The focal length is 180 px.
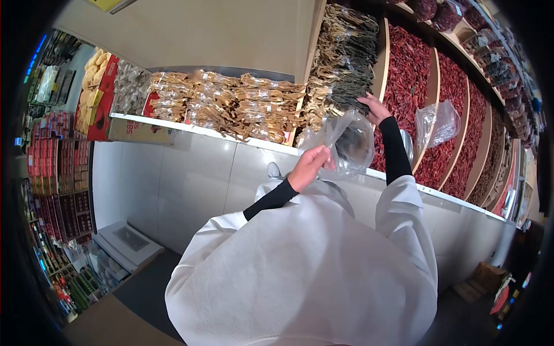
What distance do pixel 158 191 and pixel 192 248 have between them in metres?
1.810

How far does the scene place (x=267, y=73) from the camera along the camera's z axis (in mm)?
501

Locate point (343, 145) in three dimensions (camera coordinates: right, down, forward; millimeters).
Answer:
(228, -101, 621)

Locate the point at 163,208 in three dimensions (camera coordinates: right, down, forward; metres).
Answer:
(-1.355, 0.408, 1.697)

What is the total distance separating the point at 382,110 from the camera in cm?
42.6

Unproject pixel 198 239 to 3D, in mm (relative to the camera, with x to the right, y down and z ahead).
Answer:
(-186, 149, 347)

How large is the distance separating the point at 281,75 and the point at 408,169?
0.466m

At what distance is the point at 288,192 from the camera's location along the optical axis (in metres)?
0.403

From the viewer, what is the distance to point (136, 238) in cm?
164.8

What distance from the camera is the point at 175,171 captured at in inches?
64.15

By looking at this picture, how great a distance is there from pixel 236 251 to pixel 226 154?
1.371 m

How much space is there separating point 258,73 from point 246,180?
3.960ft

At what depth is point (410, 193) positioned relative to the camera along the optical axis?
326mm

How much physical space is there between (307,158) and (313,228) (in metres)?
0.150

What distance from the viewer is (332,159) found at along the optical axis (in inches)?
15.29

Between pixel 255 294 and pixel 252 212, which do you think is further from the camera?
pixel 252 212

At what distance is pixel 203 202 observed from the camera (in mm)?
1658

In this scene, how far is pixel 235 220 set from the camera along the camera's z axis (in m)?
0.420

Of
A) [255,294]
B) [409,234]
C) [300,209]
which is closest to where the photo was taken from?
[255,294]

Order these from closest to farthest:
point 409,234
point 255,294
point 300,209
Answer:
point 255,294
point 409,234
point 300,209

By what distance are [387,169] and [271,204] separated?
32.2 cm

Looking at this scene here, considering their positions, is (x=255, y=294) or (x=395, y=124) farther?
(x=395, y=124)

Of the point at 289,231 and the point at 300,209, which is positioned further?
the point at 300,209
